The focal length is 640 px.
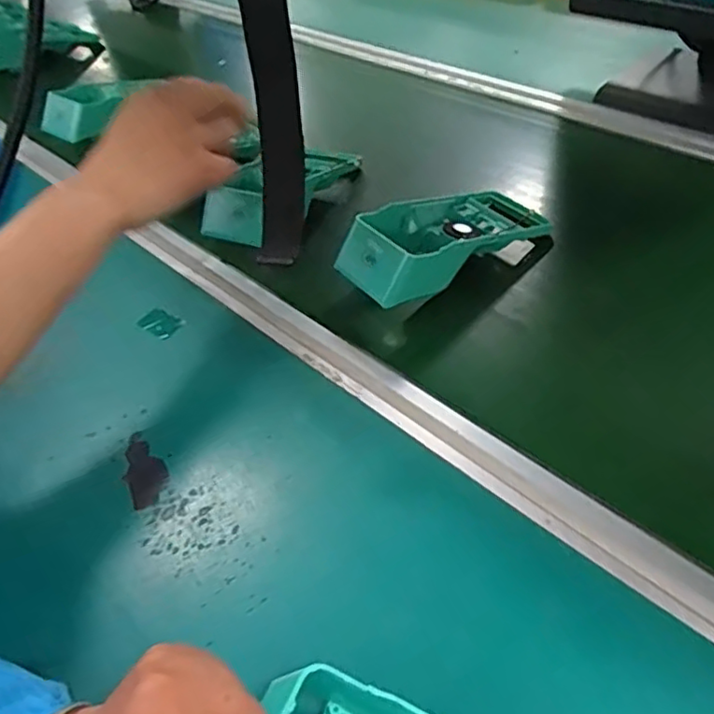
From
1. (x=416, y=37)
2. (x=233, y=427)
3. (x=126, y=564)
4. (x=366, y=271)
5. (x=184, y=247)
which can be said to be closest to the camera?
(x=126, y=564)

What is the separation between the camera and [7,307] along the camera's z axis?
433 millimetres

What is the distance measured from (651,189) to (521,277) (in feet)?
0.688

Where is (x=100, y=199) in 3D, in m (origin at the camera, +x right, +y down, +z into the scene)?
(-0.171, -0.105, 0.427)

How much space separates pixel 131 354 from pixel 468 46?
1.008 metres

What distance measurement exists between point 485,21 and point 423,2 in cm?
12.6

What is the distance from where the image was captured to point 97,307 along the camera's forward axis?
0.484 m

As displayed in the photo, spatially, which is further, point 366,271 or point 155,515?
point 366,271

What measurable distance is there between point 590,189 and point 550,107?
142 millimetres

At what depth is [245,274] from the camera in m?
0.590

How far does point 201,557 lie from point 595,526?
235 millimetres

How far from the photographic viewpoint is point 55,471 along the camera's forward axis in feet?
1.453

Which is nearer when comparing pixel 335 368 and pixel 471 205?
pixel 335 368

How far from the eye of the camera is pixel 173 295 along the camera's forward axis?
0.551 metres

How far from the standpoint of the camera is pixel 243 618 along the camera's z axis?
357 mm

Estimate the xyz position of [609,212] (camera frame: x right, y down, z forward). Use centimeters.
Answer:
(26.2, -15.0, 66.5)

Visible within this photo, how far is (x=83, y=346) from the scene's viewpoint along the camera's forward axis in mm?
476

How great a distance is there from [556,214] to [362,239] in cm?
30.1

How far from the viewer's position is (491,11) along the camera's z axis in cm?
116.8

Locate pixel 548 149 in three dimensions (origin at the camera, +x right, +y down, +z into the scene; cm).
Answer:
(23.1, -25.0, 77.6)

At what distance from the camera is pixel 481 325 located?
1.691 ft

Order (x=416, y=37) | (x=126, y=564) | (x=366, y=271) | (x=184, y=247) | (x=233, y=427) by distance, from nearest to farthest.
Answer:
(x=126, y=564), (x=233, y=427), (x=366, y=271), (x=184, y=247), (x=416, y=37)

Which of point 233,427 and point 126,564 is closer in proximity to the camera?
point 126,564
